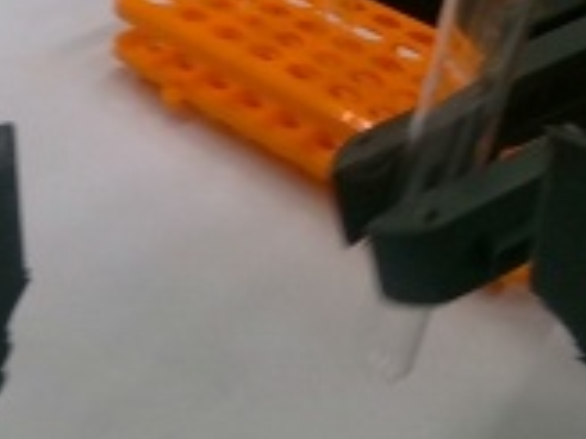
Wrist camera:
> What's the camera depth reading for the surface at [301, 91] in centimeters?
35.4
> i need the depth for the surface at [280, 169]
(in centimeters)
38.5
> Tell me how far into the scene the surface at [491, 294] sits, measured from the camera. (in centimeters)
35.4
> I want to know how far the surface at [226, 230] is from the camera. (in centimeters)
34.3
